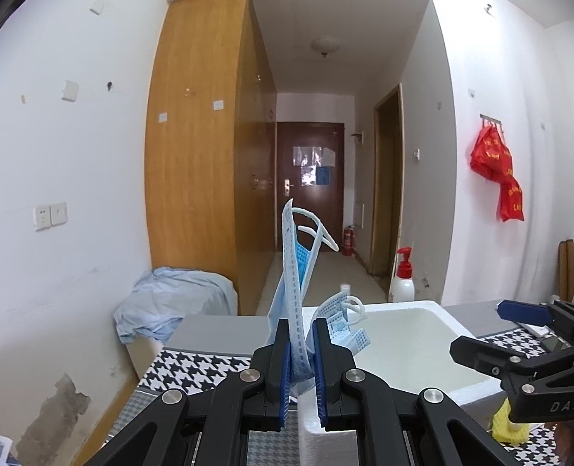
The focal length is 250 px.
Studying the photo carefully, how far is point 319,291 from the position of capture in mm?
2530

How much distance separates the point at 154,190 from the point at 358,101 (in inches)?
126.22

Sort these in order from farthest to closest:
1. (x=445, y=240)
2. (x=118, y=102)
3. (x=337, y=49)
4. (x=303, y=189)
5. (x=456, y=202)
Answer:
(x=303, y=189) → (x=337, y=49) → (x=445, y=240) → (x=456, y=202) → (x=118, y=102)

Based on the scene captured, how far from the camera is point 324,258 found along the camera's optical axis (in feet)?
11.984

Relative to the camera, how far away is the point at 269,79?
8.824 feet

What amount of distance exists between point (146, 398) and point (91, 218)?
981 mm

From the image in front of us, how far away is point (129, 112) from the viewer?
3.684 feet

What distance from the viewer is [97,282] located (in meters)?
0.936

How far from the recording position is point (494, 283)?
1294mm

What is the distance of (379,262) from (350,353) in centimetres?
294.4

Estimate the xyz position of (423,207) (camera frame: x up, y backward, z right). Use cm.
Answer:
(20.2, -164.5, 97.8)

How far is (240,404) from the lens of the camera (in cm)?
6.1

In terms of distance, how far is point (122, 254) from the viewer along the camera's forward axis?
3.817 ft

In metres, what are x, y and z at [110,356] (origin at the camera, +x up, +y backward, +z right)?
(-0.581, -0.933, -0.900)

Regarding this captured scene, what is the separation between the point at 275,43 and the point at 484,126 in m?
2.066

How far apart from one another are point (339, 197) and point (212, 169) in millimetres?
2791

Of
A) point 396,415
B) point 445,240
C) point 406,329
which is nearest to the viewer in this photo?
point 396,415

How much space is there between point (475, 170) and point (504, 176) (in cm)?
20.3

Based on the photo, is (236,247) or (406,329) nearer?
(406,329)

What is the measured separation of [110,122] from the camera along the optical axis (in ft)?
3.194

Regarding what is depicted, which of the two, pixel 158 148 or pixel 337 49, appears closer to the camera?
pixel 158 148

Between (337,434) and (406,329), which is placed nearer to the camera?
(337,434)

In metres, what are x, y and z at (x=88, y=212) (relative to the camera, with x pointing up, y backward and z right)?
(0.119, -0.894, -0.903)
